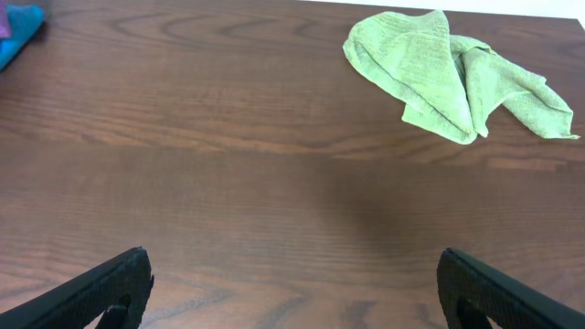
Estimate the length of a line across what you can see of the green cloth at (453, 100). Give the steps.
Physical size ≈ 15.9 cm
Opposite edges: (433, 132), (489, 46)
Size in the image = √((489 - 433)² + (132 - 46)²) = 103 px
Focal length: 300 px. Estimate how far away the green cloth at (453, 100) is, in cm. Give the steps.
Distance from the camera = focal length × physical size / size in the image = 300 × 15.9 / 103 = 46.3 cm
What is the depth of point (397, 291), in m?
0.334
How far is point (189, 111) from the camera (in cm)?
44.2
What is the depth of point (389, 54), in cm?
46.8
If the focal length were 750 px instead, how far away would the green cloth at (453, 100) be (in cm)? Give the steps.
Distance from the camera = focal length × physical size / size in the image = 750 × 15.9 / 103 = 115.8 cm
